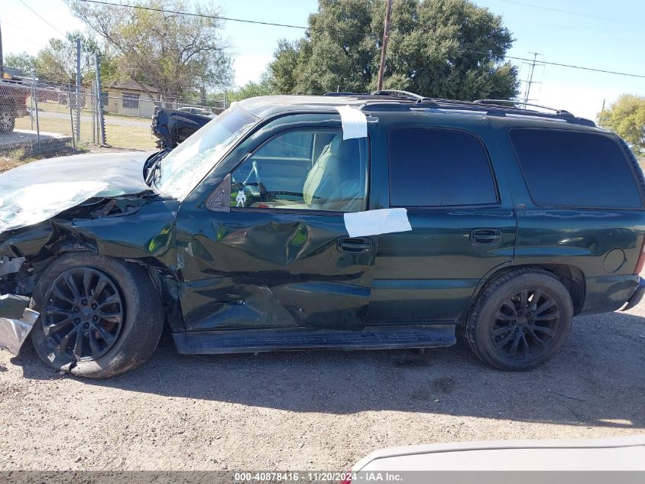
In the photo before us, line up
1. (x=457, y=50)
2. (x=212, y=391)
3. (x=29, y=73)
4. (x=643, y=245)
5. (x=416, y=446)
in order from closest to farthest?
(x=416, y=446) < (x=212, y=391) < (x=643, y=245) < (x=457, y=50) < (x=29, y=73)

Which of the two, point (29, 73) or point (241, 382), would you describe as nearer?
point (241, 382)

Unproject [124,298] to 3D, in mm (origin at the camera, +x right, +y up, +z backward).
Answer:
(-1323, -377, -3438)

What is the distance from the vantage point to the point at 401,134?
3731 millimetres

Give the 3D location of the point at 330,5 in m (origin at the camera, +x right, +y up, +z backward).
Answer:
(0.52, 15.36, -33.53)

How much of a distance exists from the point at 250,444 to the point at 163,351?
4.16ft

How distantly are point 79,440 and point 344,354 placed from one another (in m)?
1.99

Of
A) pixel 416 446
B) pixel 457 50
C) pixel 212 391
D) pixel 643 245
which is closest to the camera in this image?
pixel 416 446

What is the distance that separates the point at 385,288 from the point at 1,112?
13944 millimetres

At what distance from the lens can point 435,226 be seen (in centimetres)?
366

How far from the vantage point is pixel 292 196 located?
3596 millimetres

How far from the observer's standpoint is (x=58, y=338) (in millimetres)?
3501

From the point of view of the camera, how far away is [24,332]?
3377mm

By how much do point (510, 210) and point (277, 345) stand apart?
77.2 inches

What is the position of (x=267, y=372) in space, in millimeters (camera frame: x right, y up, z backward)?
(-395, -944, -3724)

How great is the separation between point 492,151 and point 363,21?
32006 mm

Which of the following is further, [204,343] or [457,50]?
[457,50]

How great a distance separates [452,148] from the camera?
3819 mm

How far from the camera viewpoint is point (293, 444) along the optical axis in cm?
296

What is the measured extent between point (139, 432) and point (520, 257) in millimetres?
2867

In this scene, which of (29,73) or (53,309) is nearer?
(53,309)

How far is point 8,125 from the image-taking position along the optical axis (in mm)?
14025

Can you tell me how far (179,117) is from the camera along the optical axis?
9.71 m
